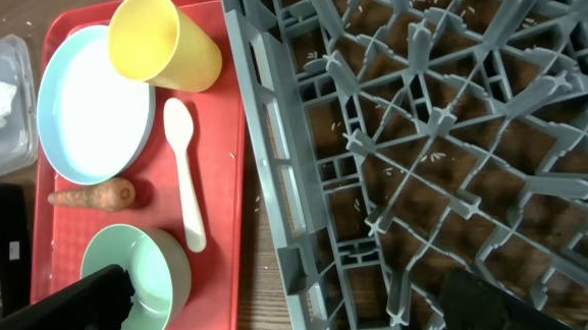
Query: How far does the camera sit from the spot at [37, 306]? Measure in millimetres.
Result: 65 mm
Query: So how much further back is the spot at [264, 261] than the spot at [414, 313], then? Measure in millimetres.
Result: 47 mm
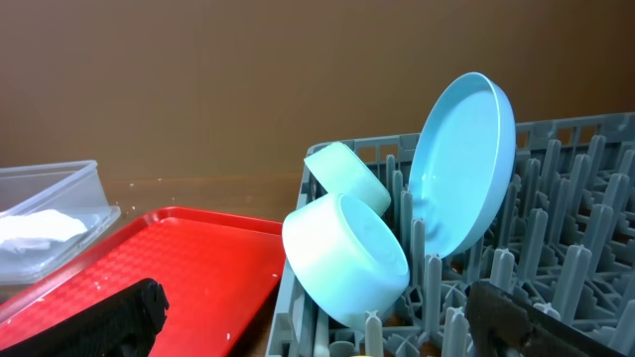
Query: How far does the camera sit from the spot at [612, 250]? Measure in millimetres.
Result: 334 mm
